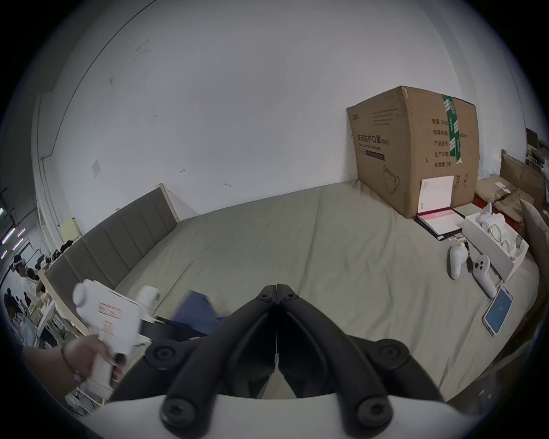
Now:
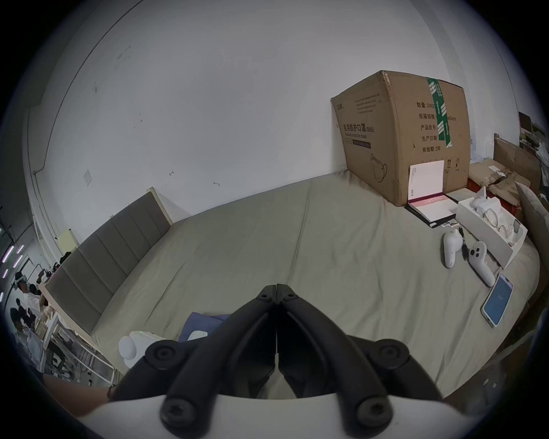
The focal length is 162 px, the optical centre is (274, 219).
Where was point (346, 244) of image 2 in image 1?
[358, 252]
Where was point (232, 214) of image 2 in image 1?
[242, 216]
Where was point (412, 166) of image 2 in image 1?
[423, 180]
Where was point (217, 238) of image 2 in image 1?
[226, 239]
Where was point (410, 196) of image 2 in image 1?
[420, 209]
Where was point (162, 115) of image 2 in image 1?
[177, 111]
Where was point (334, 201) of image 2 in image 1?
[346, 209]
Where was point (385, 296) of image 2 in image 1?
[395, 304]
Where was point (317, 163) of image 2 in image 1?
[329, 171]
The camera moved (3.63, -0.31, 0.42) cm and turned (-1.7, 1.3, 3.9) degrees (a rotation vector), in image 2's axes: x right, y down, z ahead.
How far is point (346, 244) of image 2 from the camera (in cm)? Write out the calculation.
In image 1: (358, 252)
Lens distortion: too large to triangulate
Depth: about 44.5 cm
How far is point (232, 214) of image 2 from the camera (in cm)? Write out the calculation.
In image 1: (242, 216)
Lens distortion: small
Corrected for the turn = (242, 216) rotated by (1.7, -1.3, -3.9) degrees = (238, 213)
Disparity in x = 238 - 232 = 6 px, too small to triangulate
Depth: about 93.5 cm
